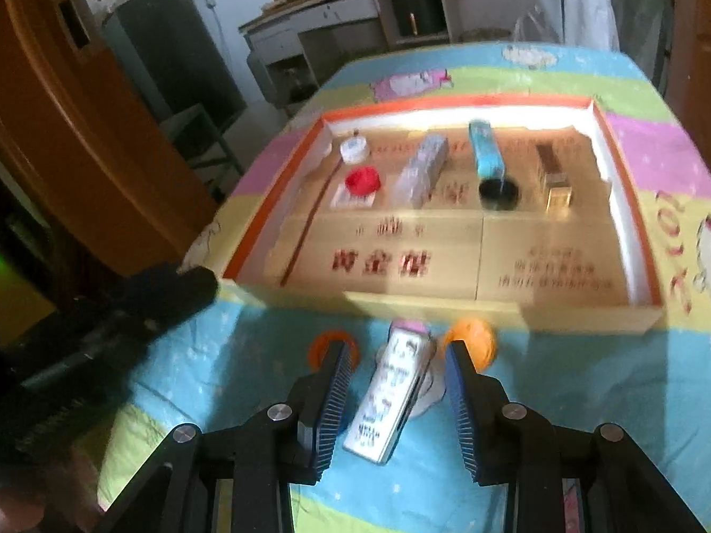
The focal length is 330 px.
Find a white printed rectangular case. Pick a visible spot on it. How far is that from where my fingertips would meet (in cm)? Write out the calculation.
Where the fingertips would meet: at (402, 354), depth ≈ 12.9 cm
White printed rectangular case: at (391, 400), depth ≈ 16.9 cm
Ahead = object depth - fingertip depth = 16.9 - 12.9 = 4.0 cm
Right of the fingertips ≈ -0.5 cm
Down from the fingertips ≈ 3.8 cm
Distance = √(ahead² + right² + down²) = √(4.0² + (-0.5)² + 3.8²) = 5.5 cm
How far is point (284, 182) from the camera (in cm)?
29.5
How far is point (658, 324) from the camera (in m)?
0.16
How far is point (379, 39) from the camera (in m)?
1.55
